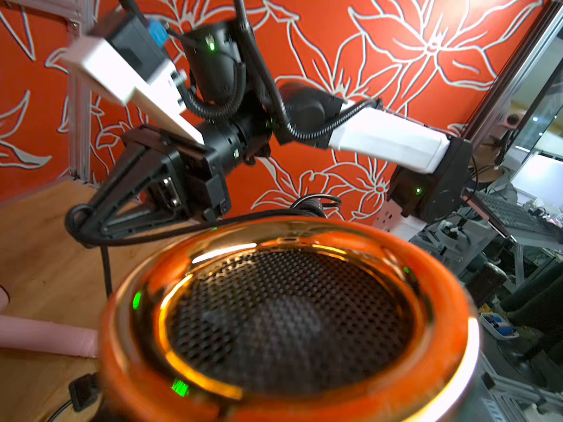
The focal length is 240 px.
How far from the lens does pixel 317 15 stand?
0.543 meters

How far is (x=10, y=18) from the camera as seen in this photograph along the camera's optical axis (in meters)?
0.456

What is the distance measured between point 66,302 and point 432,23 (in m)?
0.926

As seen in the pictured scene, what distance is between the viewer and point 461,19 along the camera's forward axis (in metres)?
0.527

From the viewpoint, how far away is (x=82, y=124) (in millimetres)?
672

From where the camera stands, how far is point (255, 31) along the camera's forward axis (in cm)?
56.5

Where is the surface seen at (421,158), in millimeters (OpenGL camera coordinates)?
(192, 68, -316)

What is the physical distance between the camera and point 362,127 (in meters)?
0.279

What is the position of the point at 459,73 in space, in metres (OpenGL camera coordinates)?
(0.450, 0.327, -0.575)

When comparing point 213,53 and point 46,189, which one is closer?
point 213,53

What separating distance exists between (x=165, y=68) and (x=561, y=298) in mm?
2703

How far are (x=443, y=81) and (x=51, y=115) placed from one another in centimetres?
99.1

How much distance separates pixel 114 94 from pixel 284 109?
15.1 centimetres

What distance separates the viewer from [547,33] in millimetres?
504

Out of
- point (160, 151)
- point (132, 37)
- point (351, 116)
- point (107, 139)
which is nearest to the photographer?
point (132, 37)

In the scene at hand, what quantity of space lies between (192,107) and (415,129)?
269 millimetres

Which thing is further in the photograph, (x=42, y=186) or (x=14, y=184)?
(x=42, y=186)

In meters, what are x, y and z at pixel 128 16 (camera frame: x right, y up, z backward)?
(-0.094, 0.113, -0.146)

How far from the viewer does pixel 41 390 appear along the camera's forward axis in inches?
13.00

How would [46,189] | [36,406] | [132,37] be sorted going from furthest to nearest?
[46,189]
[36,406]
[132,37]

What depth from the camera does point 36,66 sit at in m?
0.529

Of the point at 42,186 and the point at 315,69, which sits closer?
the point at 315,69

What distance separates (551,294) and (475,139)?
79.40 inches
